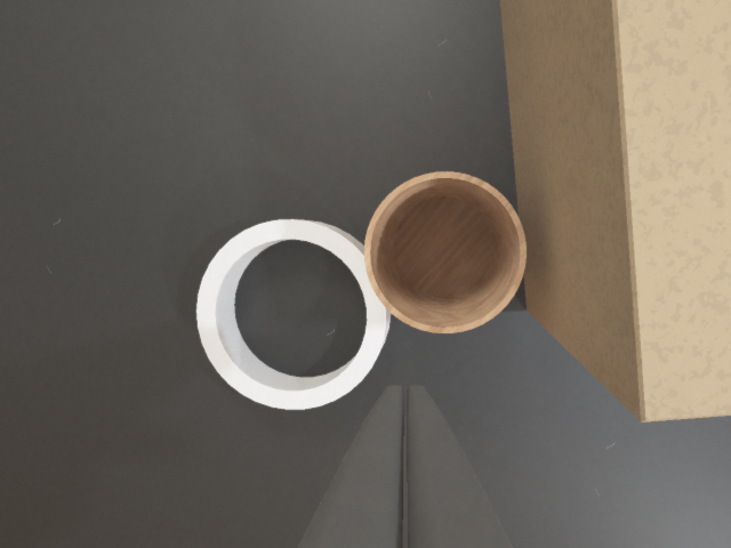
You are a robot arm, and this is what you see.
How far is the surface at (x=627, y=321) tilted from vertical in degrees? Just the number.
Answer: 0
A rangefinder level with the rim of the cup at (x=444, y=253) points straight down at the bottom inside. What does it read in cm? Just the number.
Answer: 7.5
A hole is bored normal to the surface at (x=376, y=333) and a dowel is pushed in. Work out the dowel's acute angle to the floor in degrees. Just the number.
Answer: 90
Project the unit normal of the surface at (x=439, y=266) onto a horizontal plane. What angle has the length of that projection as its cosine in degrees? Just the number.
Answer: 90
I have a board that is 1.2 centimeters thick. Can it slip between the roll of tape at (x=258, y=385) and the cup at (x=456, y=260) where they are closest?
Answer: no
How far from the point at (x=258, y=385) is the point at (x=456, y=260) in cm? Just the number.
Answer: 11.8
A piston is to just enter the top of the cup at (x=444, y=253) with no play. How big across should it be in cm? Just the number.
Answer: 5.6
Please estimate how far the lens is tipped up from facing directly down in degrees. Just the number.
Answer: 10
